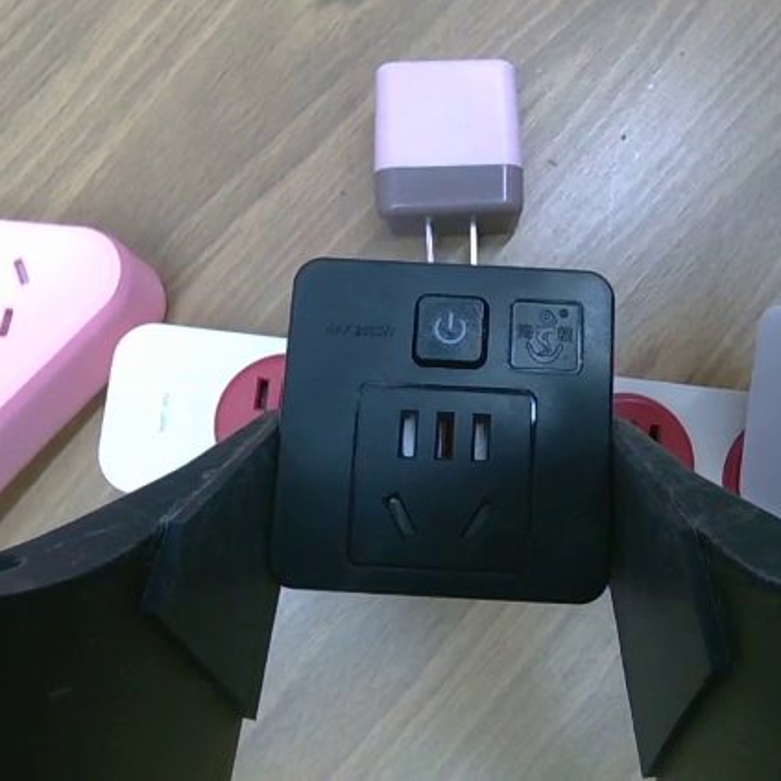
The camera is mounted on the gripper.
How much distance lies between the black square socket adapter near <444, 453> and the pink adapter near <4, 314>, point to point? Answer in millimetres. about 134 millimetres
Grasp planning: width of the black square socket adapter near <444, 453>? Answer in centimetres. about 5.7 centimetres
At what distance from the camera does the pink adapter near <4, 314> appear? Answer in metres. about 0.185 metres
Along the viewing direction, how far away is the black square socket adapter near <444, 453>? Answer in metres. about 0.125 metres
